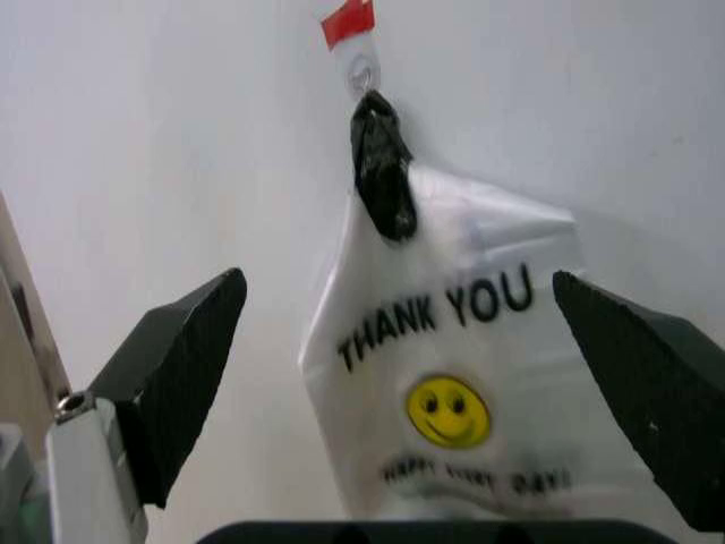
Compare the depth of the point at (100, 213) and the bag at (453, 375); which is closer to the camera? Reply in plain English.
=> Comparing the point at (100, 213) with the bag at (453, 375), the nearer to the camera is the bag at (453, 375).
